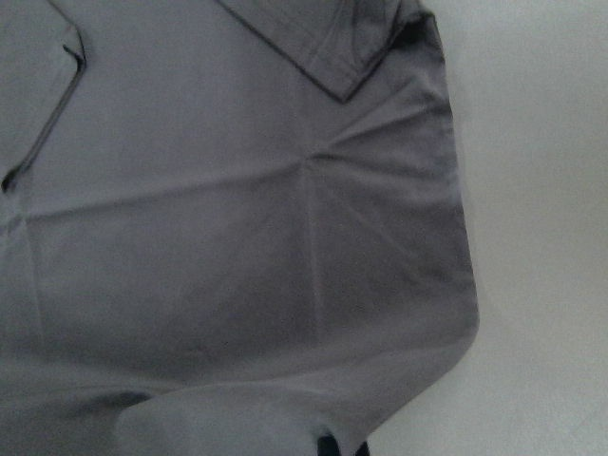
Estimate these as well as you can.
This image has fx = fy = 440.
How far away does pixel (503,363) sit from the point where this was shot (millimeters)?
295 millimeters
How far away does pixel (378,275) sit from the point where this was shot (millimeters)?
314 millimeters
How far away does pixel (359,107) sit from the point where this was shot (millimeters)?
311 millimeters
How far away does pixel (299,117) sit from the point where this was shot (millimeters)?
325 millimeters
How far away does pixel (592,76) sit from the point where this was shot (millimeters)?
270 millimeters
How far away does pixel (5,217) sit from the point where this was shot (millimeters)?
380 millimeters
